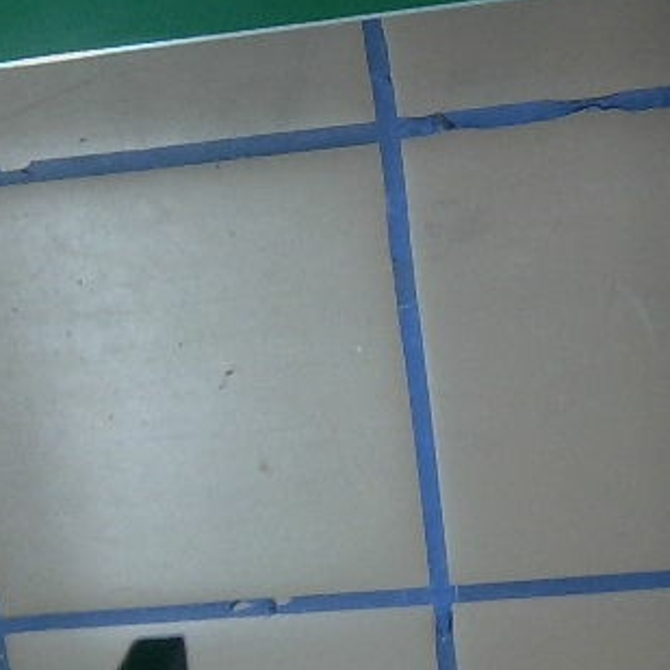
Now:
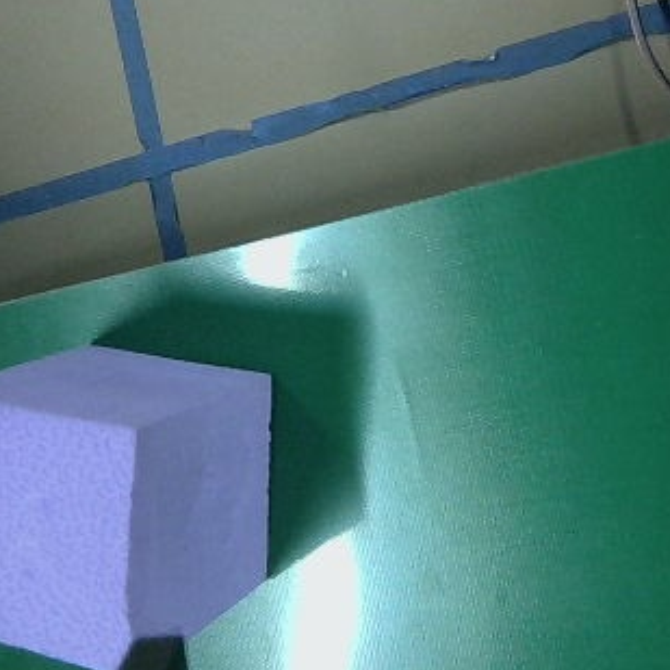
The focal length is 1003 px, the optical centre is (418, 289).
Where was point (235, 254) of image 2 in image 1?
out of view
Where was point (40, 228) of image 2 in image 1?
out of view
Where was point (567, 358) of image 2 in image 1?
out of view
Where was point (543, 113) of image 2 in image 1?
out of view
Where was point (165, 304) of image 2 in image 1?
out of view
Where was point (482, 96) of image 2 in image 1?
out of view
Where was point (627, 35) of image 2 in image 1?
out of view
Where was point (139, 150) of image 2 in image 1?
out of view
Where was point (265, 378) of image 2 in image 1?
out of view
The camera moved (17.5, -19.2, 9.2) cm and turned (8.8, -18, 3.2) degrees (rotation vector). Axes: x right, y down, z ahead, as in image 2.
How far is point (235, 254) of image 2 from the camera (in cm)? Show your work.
In image 1: out of view, so can't triangulate
Estimated depth ≈ 27.3 cm
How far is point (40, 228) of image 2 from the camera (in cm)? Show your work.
In image 1: out of view, so can't triangulate
Estimated depth ≈ 38.4 cm
